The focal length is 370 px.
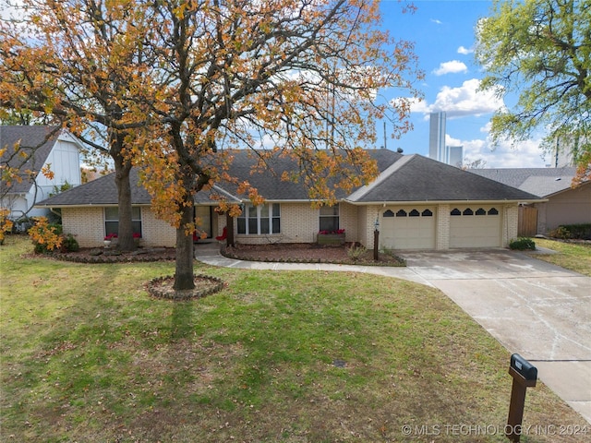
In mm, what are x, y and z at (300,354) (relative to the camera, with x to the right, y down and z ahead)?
(92, 2416, 6711)

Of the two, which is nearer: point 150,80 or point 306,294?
point 150,80

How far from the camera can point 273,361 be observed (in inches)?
255

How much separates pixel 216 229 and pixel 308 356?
12786mm

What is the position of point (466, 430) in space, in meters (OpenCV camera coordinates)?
(2.21, 2.70, 4.79)

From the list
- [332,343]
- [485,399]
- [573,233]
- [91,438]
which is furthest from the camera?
[573,233]

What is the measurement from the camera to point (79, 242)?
16766 mm

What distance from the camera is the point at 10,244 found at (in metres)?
17.9

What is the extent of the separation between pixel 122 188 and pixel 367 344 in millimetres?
12277

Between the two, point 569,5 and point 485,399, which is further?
point 569,5

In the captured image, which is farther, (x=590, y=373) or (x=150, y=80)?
(x=150, y=80)

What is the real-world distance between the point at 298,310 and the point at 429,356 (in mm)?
3133

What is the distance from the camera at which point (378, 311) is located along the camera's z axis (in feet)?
28.9

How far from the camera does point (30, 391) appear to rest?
18.1ft

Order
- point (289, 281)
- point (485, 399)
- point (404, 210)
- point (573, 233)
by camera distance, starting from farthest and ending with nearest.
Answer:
point (573, 233)
point (404, 210)
point (289, 281)
point (485, 399)

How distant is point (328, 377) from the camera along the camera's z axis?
602cm

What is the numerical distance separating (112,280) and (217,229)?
295 inches

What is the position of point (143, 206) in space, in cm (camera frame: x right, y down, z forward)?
(-683, -69, 1667)

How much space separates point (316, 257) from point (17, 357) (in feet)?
34.3

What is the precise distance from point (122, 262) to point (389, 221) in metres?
11.3

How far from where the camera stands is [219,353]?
6750mm

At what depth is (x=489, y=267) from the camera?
1351 centimetres

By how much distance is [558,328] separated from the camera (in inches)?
318
